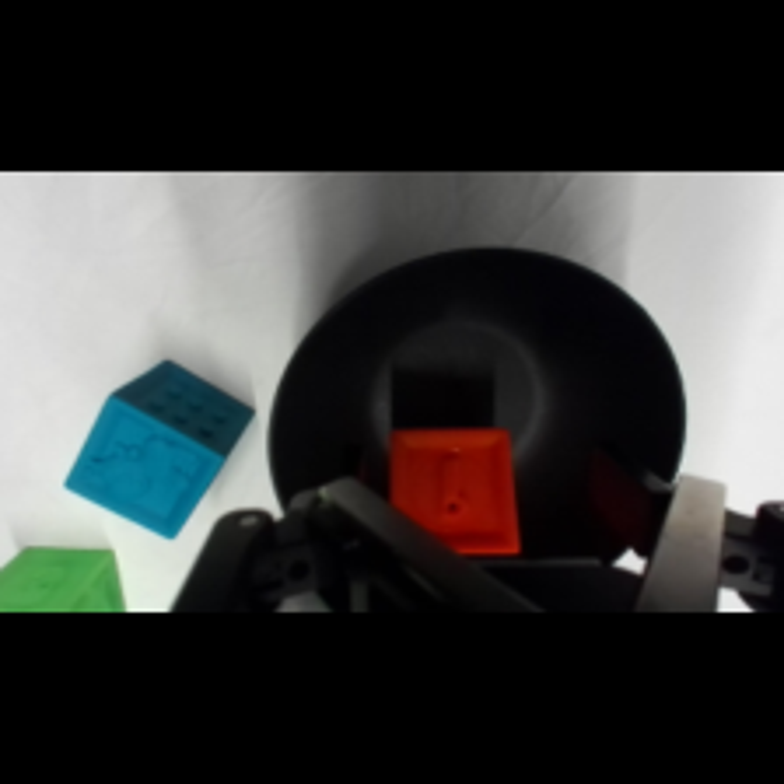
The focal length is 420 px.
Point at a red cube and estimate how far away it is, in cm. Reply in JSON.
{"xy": [453, 491], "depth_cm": 18.7}
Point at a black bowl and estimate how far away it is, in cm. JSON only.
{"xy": [596, 334], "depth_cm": 18.8}
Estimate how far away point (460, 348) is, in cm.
22.2
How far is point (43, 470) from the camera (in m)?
0.25
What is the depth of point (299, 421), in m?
0.19
